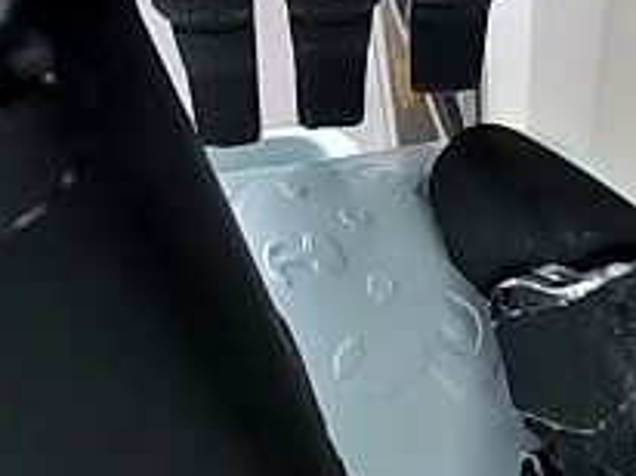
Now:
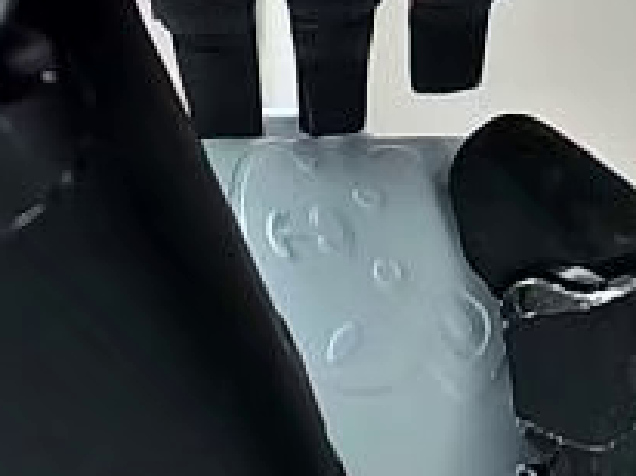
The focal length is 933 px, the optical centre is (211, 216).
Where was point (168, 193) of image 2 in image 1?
on the gripper
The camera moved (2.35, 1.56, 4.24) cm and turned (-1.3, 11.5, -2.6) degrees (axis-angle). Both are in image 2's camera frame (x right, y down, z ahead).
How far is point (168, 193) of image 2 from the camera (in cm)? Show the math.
In image 1: it moves with the camera, so can't triangulate
Depth by eye ≈ 7.2 cm
